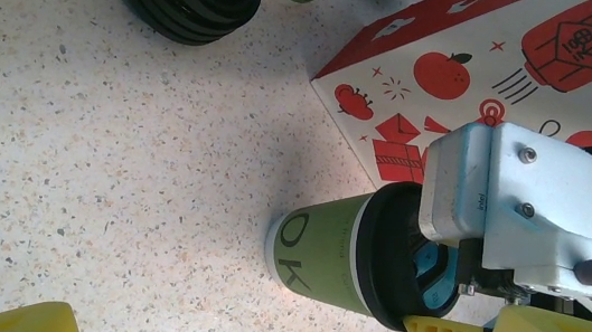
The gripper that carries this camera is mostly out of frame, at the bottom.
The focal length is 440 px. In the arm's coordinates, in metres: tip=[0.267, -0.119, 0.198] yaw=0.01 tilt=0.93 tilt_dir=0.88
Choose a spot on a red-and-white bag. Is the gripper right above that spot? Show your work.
Red-and-white bag: at (501, 55)
Going straight down, the gripper lands at: (60, 278)
Offset right in the image ~ 0.203 m
Offset up in the image ~ 0.134 m
Image right, in the arm's axes = (cos(yaw), sin(yaw)) = (cos(0.01), sin(0.01)) = (1.000, 0.010)
Image up, in the arm's axes = (-sin(yaw), cos(yaw)) = (-0.010, 1.000)
Move = offset right * image right + offset up * image up = 0.203 * (1.000, 0.010) + 0.134 * (-0.010, 1.000) = (0.202, 0.136) m
Target = tip + move = (0.267, -0.119) + (0.202, 0.136) = (0.469, 0.017) m
Distance to move = sqrt(0.202**2 + 0.136**2) = 0.244 m
Lined up (within 0.02 m)? 0.244 >= 0.02, so no
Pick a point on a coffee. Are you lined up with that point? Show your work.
Coffee: at (328, 256)
Going straight down, the gripper lands at: (60, 278)
Offset right in the image ~ 0.129 m
Offset up in the image ~ 0.013 m
Image right, in the arm's axes = (cos(yaw), sin(yaw)) = (cos(0.01), sin(0.01)) = (1.000, 0.010)
Image up, in the arm's axes = (-sin(yaw), cos(yaw)) = (-0.010, 1.000)
Move = offset right * image right + offset up * image up = 0.129 * (1.000, 0.010) + 0.013 * (-0.010, 1.000) = (0.129, 0.014) m
Target = tip + move = (0.267, -0.119) + (0.129, 0.014) = (0.396, -0.105) m
Distance to move = sqrt(0.129**2 + 0.014**2) = 0.130 m
Lined up (within 0.02 m)? 0.130 >= 0.02, so no
